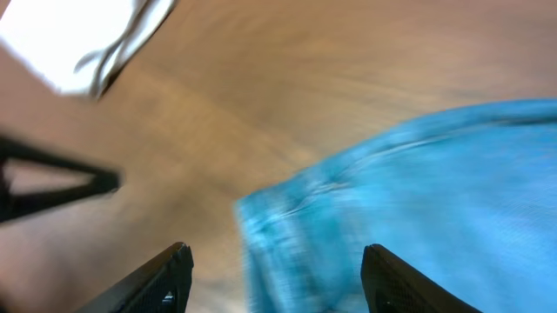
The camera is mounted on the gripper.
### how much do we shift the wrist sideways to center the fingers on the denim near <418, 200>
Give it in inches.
Just about 4.2 inches to the right.

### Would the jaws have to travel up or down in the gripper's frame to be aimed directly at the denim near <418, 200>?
It's down in the gripper's frame.

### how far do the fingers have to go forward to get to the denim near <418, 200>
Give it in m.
Looks like 0.109 meters.

